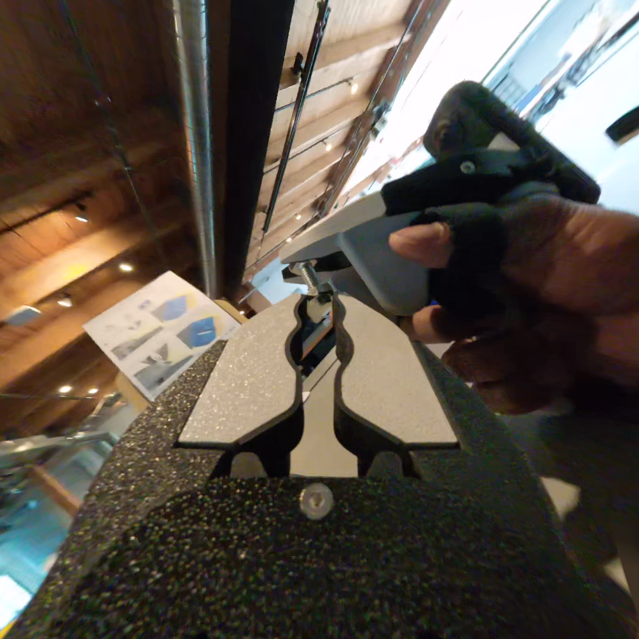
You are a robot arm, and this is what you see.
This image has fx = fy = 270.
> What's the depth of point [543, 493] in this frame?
12.6 centimetres
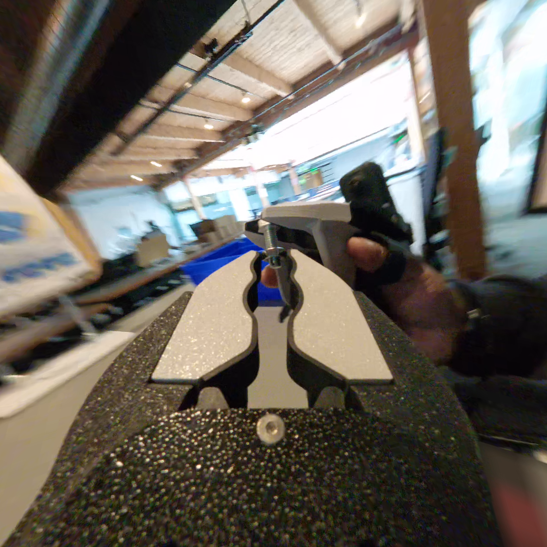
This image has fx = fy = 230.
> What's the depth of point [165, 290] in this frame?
250.1 centimetres
